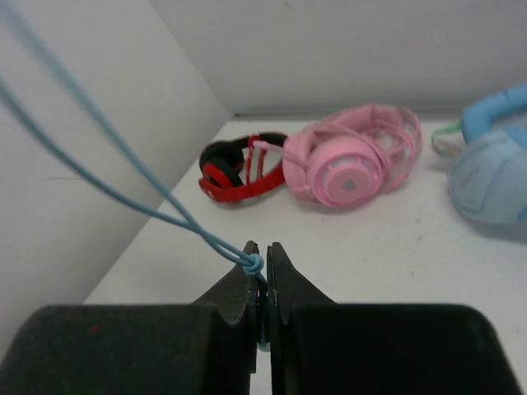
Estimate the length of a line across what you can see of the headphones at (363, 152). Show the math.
True span ~ 19.7 cm
Opposite edges: (286, 180), (420, 133)
Span in pixels = sqrt((420 - 286)**2 + (180 - 133)**2) = 142 px
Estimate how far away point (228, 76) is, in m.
0.83
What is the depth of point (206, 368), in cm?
3.7
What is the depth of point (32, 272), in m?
0.69
